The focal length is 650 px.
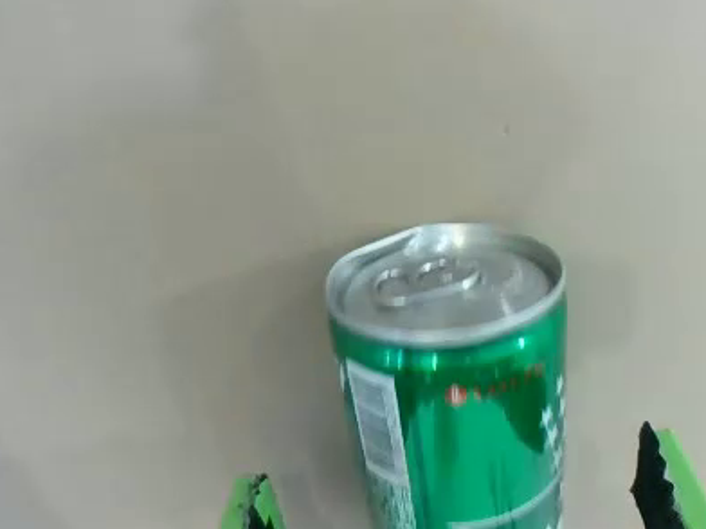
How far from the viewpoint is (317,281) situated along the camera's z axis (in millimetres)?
161

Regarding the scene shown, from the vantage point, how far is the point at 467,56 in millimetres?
145

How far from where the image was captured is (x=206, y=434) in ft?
0.56

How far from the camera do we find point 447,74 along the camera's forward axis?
0.480ft

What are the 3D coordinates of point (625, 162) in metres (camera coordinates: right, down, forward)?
(0.072, -0.028, 0.162)

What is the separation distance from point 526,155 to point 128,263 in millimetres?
101

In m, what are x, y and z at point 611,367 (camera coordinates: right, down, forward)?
(0.079, 0.032, 0.188)

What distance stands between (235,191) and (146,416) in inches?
2.61

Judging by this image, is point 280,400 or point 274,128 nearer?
point 274,128

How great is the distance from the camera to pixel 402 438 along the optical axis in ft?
0.42

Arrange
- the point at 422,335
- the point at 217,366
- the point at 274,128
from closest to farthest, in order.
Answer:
1. the point at 422,335
2. the point at 274,128
3. the point at 217,366

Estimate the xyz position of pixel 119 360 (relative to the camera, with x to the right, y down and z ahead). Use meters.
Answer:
(-0.060, 0.024, 0.159)

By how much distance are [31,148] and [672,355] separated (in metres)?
0.19

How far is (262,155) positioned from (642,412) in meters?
0.15

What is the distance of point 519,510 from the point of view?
0.444ft

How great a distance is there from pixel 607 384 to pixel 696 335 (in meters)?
0.04

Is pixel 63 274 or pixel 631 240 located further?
pixel 631 240

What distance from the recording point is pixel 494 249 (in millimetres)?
150

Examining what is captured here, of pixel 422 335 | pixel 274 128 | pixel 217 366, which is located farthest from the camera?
pixel 217 366

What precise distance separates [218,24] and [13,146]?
0.06 metres

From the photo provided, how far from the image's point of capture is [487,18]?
0.468ft

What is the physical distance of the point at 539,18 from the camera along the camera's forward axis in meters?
0.14

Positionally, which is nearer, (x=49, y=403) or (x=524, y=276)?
(x=524, y=276)
